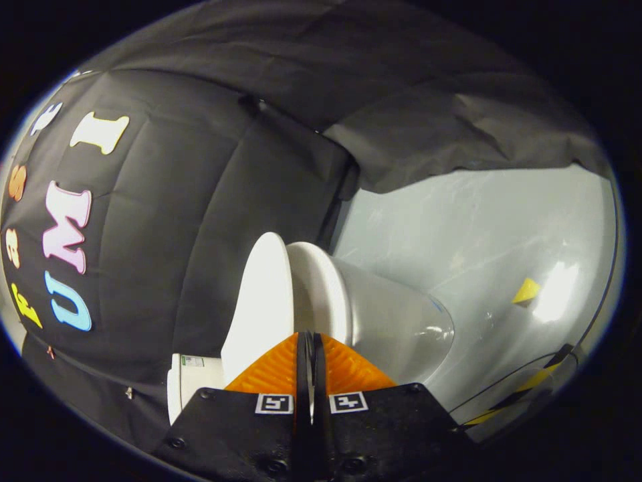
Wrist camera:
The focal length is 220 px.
> What distance is the spot at (334,370) from the camera at (meters)?
0.090 m
> How far does the spot at (140,211) lie from the point of view of this shot (meters)?
0.495 m
> Is the spot at (414,392) less than 0.1 m from the camera? True or false?
true
> What's the camera depth reading for the spot at (451,383) (meters)?
0.285 m
